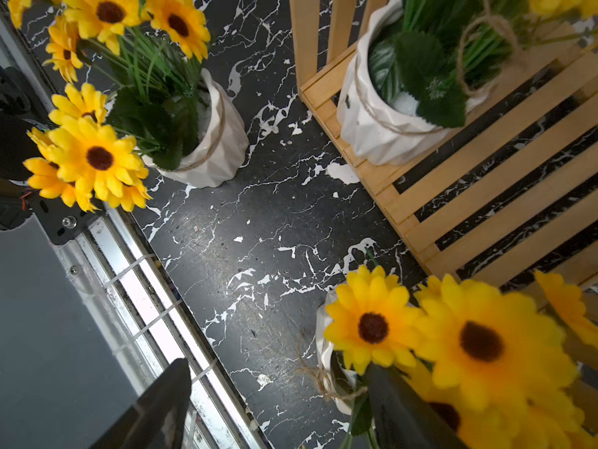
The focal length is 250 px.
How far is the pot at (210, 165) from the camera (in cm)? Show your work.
Actual size ~ 7.6 cm
Edge pixels: (178, 180), (232, 103)
Size in the image = sqrt((232 - 178)**2 + (180 - 103)**2) = 94 px
Depth = focal length * actual size / size in the image = 250 * 7.6 / 94 = 20.2 cm
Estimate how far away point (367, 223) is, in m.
0.25
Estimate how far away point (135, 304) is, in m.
0.28
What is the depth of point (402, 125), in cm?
15.5
